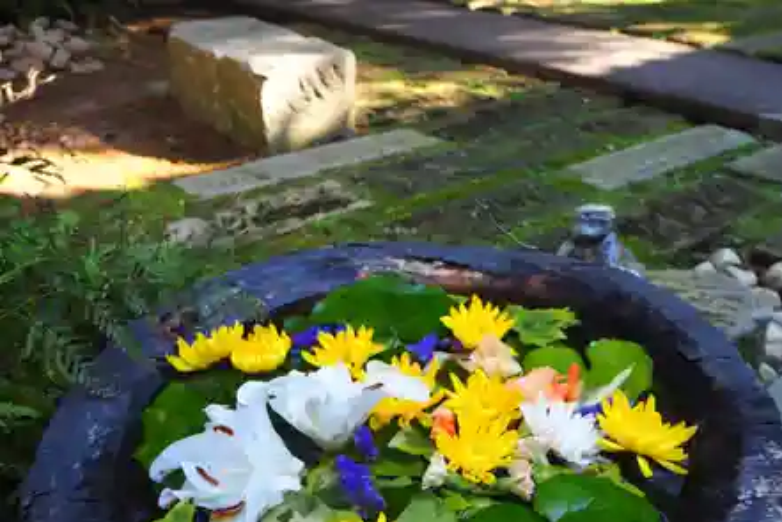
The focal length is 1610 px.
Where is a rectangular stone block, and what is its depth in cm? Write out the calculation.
Position in the image: (302, 162)
Edge pixels: (174, 183), (433, 137)
Apparent span = sqrt((433 - 174)^2 + (183 - 137)^2) = 263 px
Actual span ≈ 45.1 cm
Depth = focal length * actual span / apparent span = 1610 * 45.1 / 263 = 276.1 cm
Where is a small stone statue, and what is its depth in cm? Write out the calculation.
Position in the image: (598, 240)
Edge pixels: (577, 221), (641, 276)
Apparent span = sqrt((641 - 577)^2 + (276 - 221)^2) = 84 px
Actual span ≈ 9.3 cm
Depth = focal length * actual span / apparent span = 1610 * 9.3 / 84 = 178.3 cm
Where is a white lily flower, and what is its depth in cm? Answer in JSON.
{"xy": [233, 474], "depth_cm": 119.3}
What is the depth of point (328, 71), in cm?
292.6
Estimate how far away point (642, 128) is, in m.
2.971
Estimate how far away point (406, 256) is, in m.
1.526
